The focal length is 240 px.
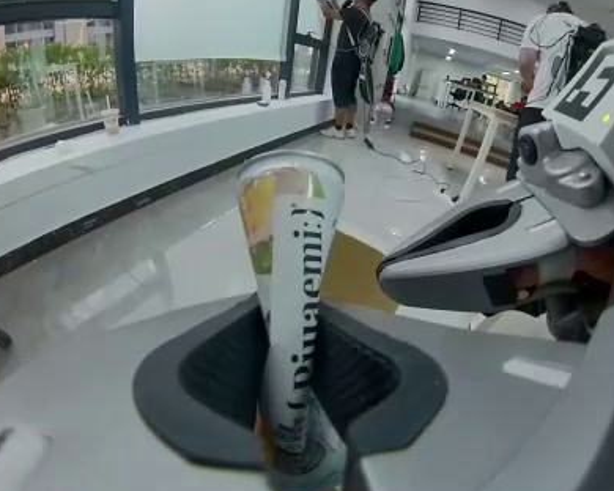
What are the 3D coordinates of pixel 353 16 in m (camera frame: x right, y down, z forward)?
(0.514, -2.080, 1.543)

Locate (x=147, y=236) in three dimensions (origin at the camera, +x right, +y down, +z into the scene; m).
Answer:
(-0.738, -0.008, 0.971)

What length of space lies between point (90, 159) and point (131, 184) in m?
0.257

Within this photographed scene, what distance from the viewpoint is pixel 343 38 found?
176.4 cm

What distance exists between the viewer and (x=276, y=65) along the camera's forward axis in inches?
72.58

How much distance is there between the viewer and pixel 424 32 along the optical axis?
3.749 metres

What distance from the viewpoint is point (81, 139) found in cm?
76.3

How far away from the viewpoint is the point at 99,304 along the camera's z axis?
0.691m

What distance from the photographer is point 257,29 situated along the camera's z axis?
1.398m

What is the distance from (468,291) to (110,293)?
40.53 inches

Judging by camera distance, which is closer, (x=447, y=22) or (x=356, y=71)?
(x=356, y=71)

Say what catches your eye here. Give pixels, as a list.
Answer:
- windows [309, 5]
- bin [364, 276]
- can [292, 269]

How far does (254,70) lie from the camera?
5.392 feet

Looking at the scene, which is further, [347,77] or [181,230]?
[347,77]

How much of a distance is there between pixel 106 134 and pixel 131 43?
0.510m

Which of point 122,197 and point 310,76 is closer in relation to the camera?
point 122,197

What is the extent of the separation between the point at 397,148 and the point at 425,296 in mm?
2811

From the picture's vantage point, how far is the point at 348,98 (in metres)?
2.195
